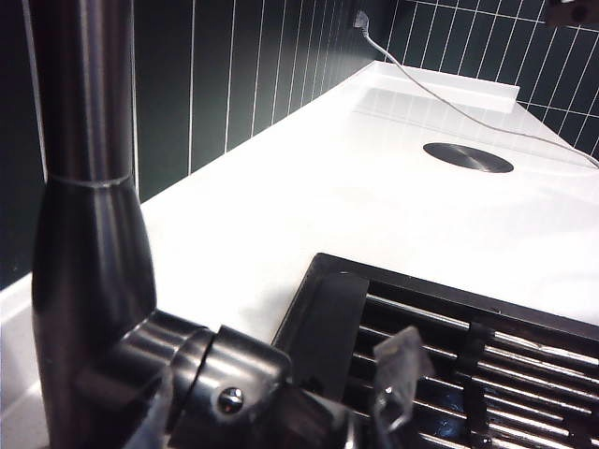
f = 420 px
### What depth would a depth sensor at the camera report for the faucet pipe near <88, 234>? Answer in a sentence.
The camera is 0.131m from the faucet pipe near <88, 234>.

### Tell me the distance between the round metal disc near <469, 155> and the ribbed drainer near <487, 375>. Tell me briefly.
Roughly 0.563m in a straight line.

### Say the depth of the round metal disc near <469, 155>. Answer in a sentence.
That's 0.825m.

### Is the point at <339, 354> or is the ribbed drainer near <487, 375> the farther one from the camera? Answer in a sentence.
That's the ribbed drainer near <487, 375>.

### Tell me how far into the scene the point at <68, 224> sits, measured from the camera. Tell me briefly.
Maybe 0.129m.

